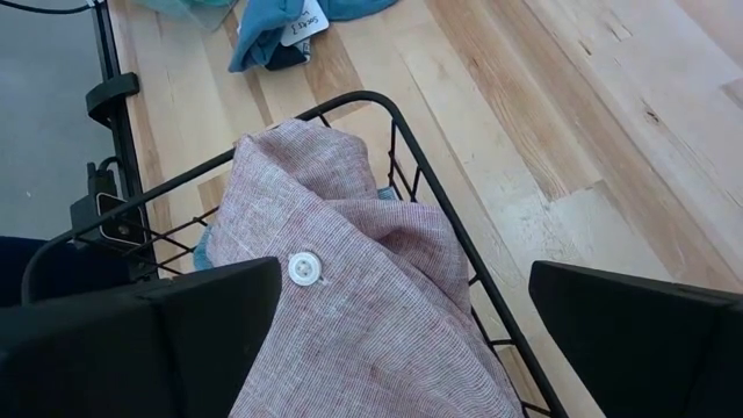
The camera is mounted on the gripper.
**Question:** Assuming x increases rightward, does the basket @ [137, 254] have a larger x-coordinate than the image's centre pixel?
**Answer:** No

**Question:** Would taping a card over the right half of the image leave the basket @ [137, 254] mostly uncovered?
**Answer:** Yes

